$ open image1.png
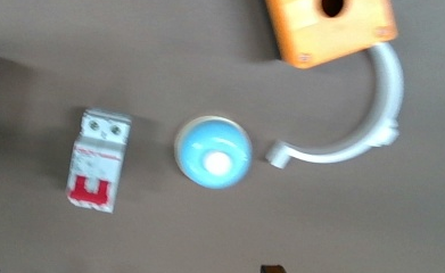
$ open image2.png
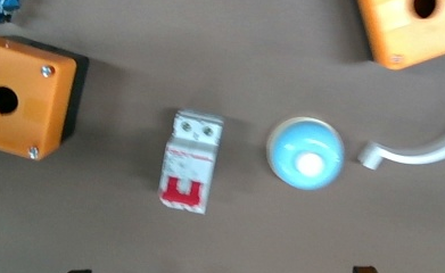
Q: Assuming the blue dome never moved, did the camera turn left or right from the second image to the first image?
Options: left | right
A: right
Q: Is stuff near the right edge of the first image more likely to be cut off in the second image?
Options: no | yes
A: yes
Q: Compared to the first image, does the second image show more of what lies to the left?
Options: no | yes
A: yes
